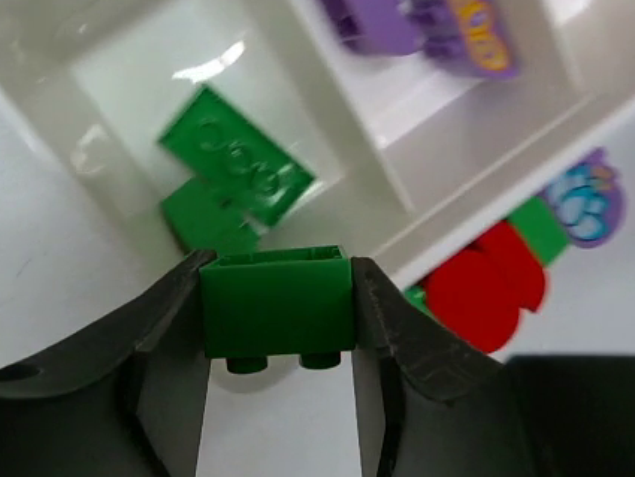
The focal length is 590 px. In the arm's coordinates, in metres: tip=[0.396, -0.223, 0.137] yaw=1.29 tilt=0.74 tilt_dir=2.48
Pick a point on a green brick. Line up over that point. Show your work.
Green brick: at (532, 219)
Going straight down, the gripper lands at: (283, 267)
Gap right in the image ≈ 0.153 m
Gap up in the image ≈ -0.020 m, after correcting for the viewing angle (in raw pixels, the point is above the landing spot)
Image right, in the arm's axes = (cos(yaw), sin(yaw)) = (cos(1.29), sin(1.29)) = (0.277, 0.961)
Image up, in the arm's axes = (-sin(yaw), cos(yaw)) = (-0.961, 0.277)
Move = gap right × image right + gap up × image up = 0.153 × (0.277, 0.961) + (-0.020) × (-0.961, 0.277) = (0.062, 0.141) m
New position = tip + move = (0.396, -0.223) + (0.062, 0.141) = (0.458, -0.082) m
Length of the move = √(0.062² + 0.141²) = 0.154 m
Already lined up (within 0.02 m)? 0.154 ≥ 0.02, so no
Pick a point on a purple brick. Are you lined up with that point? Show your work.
Purple brick: at (456, 15)
Going straight down, the gripper lands at: (283, 267)
Gap right in the image ≈ 0.098 m
Gap up in the image ≈ 0.072 m
Image right, in the arm's axes = (cos(yaw), sin(yaw)) = (cos(1.29), sin(1.29)) = (0.277, 0.961)
Image up, in the arm's axes = (-sin(yaw), cos(yaw)) = (-0.961, 0.277)
Move = gap right × image right + gap up × image up = 0.098 × (0.277, 0.961) + 0.072 × (-0.961, 0.277) = (-0.042, 0.114) m
New position = tip + move = (0.396, -0.223) + (-0.042, 0.114) = (0.354, -0.109) m
Length of the move = √((-0.042)² + 0.114²) = 0.121 m
Lined up (within 0.02 m)? 0.121 ≥ 0.02, so no
